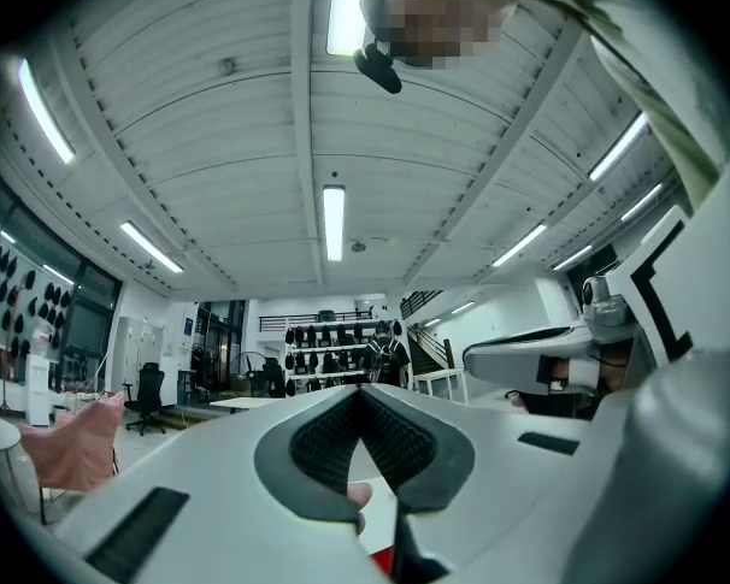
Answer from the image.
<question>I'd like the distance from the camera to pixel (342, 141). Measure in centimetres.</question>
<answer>That's 132.8 centimetres.</answer>
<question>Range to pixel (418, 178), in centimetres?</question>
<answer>Roughly 171.5 centimetres from the viewpoint.</answer>
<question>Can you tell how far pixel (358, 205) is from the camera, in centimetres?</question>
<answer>Roughly 201.3 centimetres from the viewpoint.</answer>
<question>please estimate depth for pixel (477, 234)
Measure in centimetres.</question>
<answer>251.0 centimetres or so.</answer>
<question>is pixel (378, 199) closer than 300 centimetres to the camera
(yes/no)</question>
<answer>Yes.</answer>
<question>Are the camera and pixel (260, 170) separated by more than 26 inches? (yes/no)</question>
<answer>Yes.</answer>
